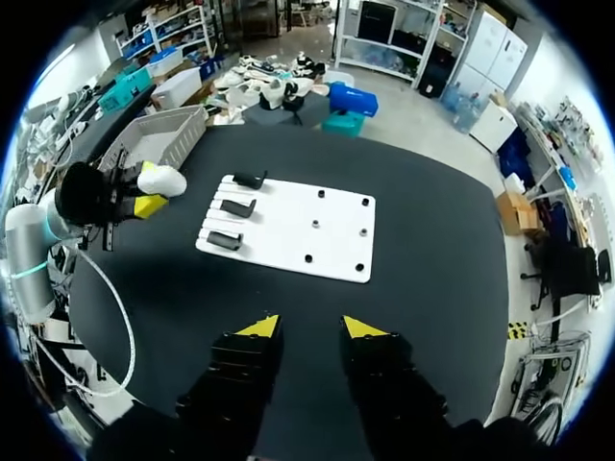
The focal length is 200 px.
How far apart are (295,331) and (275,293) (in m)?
0.067

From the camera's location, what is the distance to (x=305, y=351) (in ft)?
0.888

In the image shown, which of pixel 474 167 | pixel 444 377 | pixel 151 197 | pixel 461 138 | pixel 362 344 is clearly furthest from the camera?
pixel 461 138

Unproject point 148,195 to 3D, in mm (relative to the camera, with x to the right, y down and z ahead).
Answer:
(-169, -47, 156)

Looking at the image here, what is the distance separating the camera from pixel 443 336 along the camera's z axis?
276 millimetres

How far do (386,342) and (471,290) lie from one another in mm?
366

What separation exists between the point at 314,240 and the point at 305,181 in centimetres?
12.7

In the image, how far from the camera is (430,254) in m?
0.331

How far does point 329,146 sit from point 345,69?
2851 millimetres

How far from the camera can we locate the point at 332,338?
0.915 ft

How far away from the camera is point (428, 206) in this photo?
0.367 m

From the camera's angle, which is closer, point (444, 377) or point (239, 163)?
point (444, 377)

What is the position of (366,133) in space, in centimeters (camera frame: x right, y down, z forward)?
(47.2, -92.6, 152.9)

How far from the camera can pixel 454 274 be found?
31.7 cm

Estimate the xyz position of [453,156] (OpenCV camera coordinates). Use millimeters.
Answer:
(1399, -845, 1521)

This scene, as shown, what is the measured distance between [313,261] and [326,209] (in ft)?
0.310

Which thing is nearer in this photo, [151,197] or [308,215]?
[151,197]

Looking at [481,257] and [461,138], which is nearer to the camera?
[481,257]

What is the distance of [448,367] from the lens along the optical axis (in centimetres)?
25.4

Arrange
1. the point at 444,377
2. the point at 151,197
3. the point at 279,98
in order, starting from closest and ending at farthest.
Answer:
the point at 151,197 < the point at 444,377 < the point at 279,98

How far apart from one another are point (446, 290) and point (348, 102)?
1261 mm

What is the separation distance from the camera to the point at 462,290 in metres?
0.306

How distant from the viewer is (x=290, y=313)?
0.291 metres
